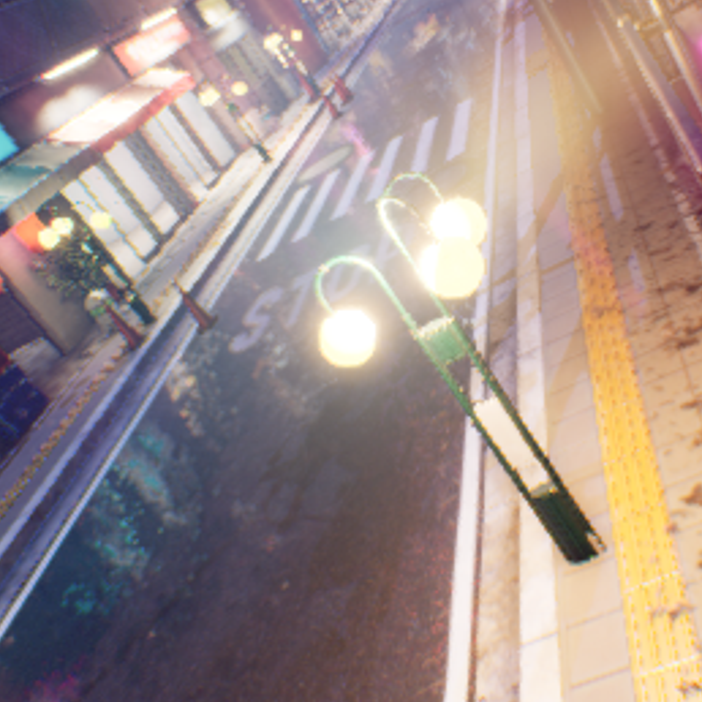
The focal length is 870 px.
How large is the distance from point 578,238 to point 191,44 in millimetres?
17930

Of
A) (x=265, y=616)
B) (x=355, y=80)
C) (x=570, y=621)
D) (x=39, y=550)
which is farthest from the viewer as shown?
(x=355, y=80)

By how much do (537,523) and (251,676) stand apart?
7.51 ft

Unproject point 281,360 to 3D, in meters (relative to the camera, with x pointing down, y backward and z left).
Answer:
(0.03, -10.70, 0.76)

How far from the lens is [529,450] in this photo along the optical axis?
4658mm

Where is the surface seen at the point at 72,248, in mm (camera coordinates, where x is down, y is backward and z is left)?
(-2000, -16570, 4976)

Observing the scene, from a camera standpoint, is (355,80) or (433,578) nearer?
(433,578)

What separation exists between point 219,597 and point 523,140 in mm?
7044

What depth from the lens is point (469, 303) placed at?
8.92 metres

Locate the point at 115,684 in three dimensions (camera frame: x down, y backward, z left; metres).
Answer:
(2.41, -7.36, 1.70)

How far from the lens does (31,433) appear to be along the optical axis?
44.1ft

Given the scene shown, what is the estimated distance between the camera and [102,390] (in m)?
13.2

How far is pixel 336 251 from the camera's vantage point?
1293 centimetres

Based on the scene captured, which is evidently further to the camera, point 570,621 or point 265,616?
point 265,616

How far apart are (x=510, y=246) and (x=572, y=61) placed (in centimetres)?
274

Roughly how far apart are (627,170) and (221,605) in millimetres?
5569

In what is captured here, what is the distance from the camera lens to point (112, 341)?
1518 cm

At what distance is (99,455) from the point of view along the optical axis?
11661 millimetres

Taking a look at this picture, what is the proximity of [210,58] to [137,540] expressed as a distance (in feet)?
56.9

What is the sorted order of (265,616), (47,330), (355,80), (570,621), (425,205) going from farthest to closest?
(355,80) → (47,330) → (425,205) → (265,616) → (570,621)

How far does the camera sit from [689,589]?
173 inches

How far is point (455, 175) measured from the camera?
41.3 ft

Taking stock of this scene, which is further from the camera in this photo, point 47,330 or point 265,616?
point 47,330
